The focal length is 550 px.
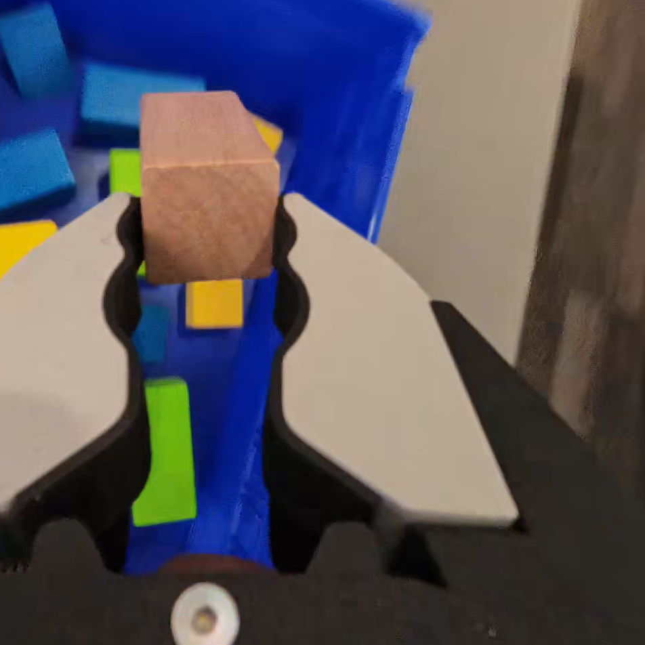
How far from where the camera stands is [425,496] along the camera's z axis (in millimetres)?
71

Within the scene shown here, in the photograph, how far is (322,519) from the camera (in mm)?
77

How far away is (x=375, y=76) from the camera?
25.1 cm

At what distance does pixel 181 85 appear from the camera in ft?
0.836

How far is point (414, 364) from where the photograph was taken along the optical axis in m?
0.087

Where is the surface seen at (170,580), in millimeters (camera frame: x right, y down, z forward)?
(-15, 24, 54)

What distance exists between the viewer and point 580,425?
1.279 metres

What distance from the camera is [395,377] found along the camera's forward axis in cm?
8.5

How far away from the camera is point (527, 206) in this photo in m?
0.375

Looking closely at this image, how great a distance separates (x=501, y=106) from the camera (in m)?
0.369
